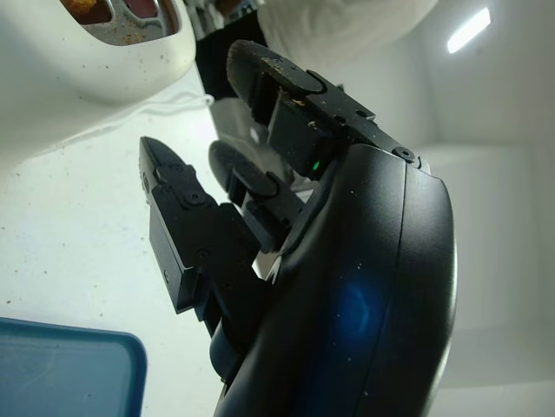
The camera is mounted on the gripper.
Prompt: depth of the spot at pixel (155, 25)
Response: approximately 12.5 centimetres

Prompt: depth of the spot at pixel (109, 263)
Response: approximately 24.5 centimetres

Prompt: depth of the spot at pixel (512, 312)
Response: approximately 194.2 centimetres

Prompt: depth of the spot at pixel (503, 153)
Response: approximately 189.6 centimetres

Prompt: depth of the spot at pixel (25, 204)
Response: approximately 18.7 centimetres

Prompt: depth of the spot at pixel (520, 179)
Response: approximately 188.4 centimetres

